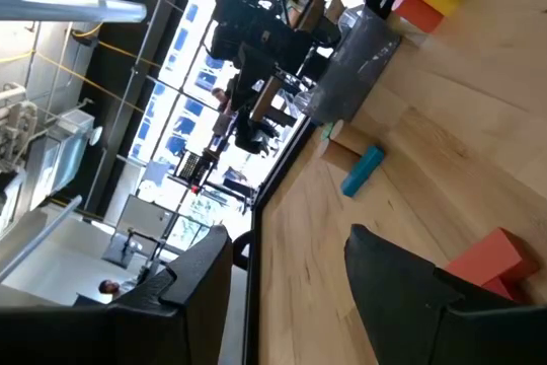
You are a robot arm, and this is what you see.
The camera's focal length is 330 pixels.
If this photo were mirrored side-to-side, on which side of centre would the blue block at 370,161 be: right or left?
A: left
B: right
A
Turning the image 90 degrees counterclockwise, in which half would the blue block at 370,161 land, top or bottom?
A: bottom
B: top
B
